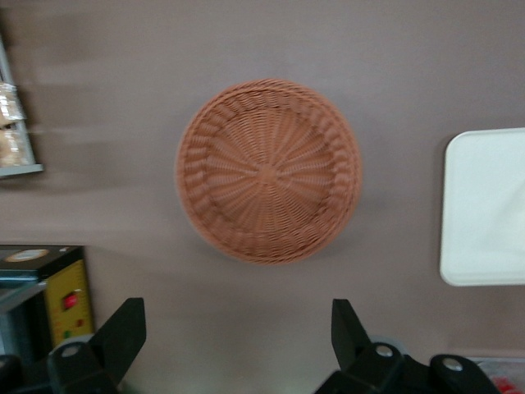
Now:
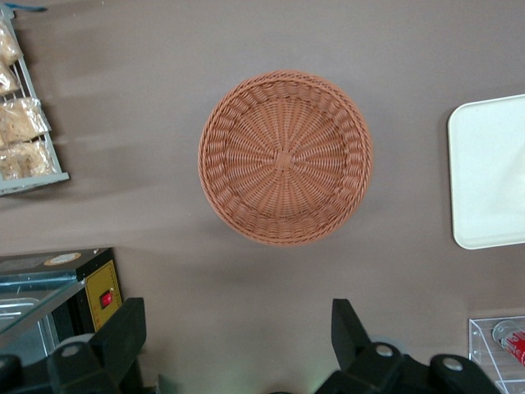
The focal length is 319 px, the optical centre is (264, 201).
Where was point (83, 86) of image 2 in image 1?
[63, 75]
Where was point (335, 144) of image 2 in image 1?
[324, 161]
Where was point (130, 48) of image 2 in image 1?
[116, 40]
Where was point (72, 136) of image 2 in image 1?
[48, 127]
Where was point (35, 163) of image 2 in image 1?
[5, 153]
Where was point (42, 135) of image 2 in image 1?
[15, 123]
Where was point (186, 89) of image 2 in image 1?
[171, 89]
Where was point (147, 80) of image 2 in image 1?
[131, 75]
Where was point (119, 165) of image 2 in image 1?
[96, 161]
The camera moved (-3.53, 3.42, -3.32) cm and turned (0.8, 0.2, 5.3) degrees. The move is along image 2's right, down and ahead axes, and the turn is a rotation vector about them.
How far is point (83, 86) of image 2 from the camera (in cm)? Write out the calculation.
Match in image 1: (63, 75)
Lens distortion: small
Without the rotation = (63, 75) rotated by (-0.8, -0.2, -5.3) degrees = (52, 99)
Shift in x = 52 - 83 = -31 px
Pixels from centre = 52 - 264 = -212 px
Depth = (focal length * move right - pixels from centre * move ahead) / shift = (319 * (-3.53) - (-212) * (-3.32)) / (-31) = (-1126.07 - 703.84) / (-31) = -1829.91 / (-31) = 59.0 cm
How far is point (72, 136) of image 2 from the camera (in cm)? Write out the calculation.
Match in image 1: (48, 127)
Lens distortion: small
Without the rotation = (48, 127) rotated by (-0.8, -0.2, -5.3) degrees = (41, 152)
Shift in x = 41 - 72 = -31 px
Pixels from centre = 41 - 264 = -223 px
Depth = (focal length * move right - pixels from centre * move ahead) / shift = (319 * (-3.53) - (-223) * (-3.32)) / (-31) = (-1126.07 - 740.36) / (-31) = -1866.43 / (-31) = 60.2 cm
